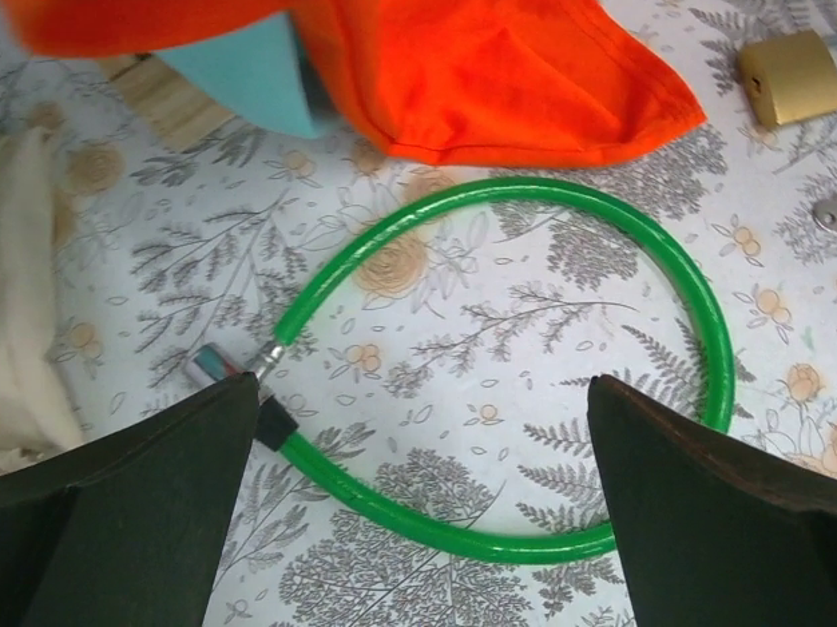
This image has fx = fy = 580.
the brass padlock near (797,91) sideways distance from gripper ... right by 19.1 centimeters
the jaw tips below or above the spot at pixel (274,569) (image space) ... above
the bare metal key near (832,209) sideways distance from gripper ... right by 21.5 centimeters
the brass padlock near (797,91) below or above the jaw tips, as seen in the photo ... above
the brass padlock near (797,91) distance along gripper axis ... 19.6 centimeters
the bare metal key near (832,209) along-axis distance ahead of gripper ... 15.6 centimeters
